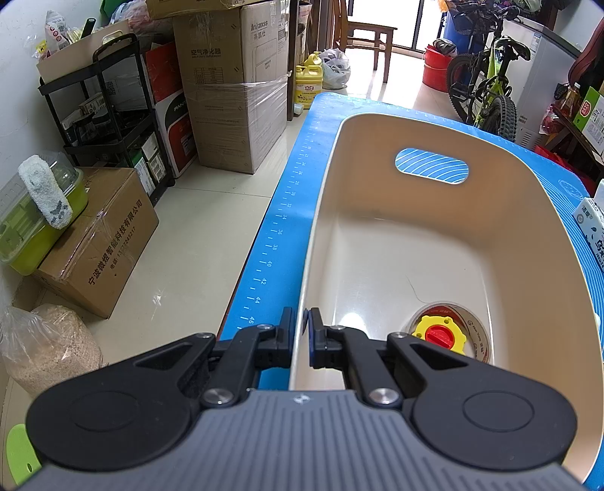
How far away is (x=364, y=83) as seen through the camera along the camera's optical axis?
1.66 metres

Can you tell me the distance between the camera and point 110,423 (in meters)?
0.04

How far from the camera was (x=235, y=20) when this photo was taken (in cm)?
55.9

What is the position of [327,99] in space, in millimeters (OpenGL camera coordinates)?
(47, 279, -478)

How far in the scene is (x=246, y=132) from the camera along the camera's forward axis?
0.88 meters

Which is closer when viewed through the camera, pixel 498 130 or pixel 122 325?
pixel 498 130

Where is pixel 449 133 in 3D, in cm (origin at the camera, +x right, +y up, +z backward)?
(13.8, 10.6, -22.3)

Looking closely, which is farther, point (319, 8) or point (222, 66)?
point (319, 8)

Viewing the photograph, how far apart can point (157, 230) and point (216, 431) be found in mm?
936

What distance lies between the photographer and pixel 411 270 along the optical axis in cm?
26.2

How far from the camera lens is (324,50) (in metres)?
1.62

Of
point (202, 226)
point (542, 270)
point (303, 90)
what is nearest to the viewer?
point (542, 270)

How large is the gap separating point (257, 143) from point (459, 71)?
1325mm

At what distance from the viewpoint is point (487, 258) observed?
0.26m

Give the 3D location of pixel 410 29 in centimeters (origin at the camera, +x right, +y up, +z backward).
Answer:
(114.2, 229.0, -213.6)

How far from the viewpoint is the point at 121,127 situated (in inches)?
27.51

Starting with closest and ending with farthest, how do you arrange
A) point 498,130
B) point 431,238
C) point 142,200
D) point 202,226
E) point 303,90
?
1. point 431,238
2. point 498,130
3. point 142,200
4. point 202,226
5. point 303,90

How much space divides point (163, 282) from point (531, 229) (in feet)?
2.72

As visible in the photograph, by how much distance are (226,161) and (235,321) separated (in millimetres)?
906

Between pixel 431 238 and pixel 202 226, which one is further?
pixel 202 226

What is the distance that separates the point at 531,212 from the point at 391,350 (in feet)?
0.75

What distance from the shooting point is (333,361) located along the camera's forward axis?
9.2cm

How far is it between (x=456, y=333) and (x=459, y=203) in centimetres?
14.5
